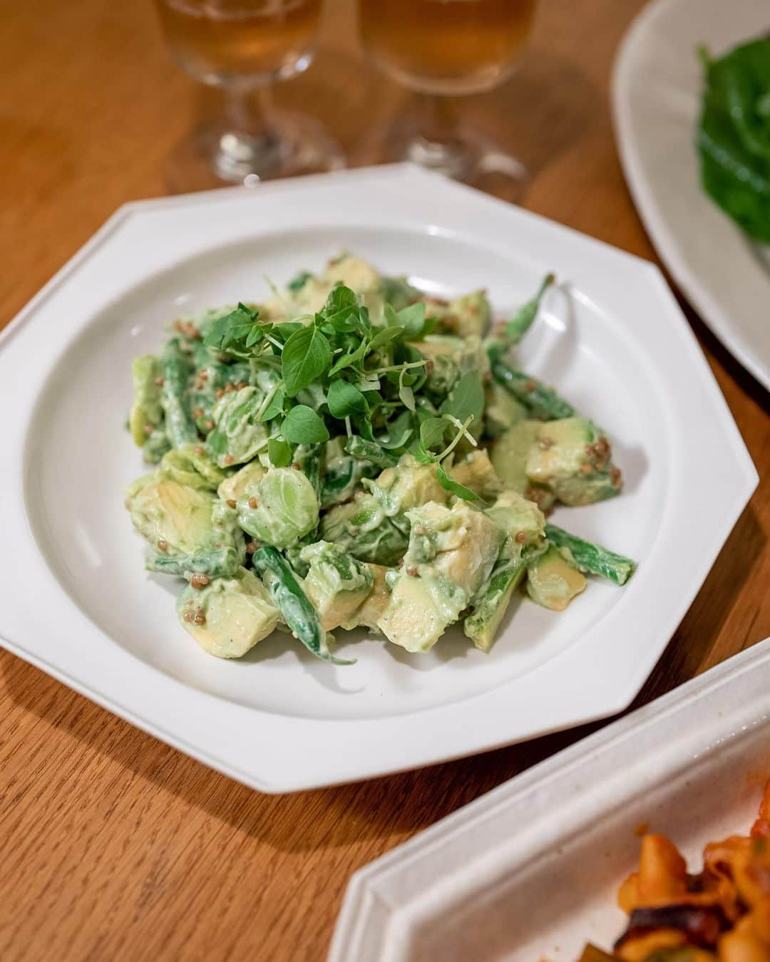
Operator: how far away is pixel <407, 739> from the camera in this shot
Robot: ~409 millimetres
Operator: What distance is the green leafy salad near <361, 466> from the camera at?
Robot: ~459 millimetres
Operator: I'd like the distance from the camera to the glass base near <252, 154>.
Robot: ~652 millimetres
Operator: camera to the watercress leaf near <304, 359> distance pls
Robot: ~446 millimetres
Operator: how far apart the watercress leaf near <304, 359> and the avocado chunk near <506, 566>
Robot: ~88 millimetres
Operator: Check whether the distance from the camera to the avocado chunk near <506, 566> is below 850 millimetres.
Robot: yes
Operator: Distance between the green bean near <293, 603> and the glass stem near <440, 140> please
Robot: ~308 millimetres
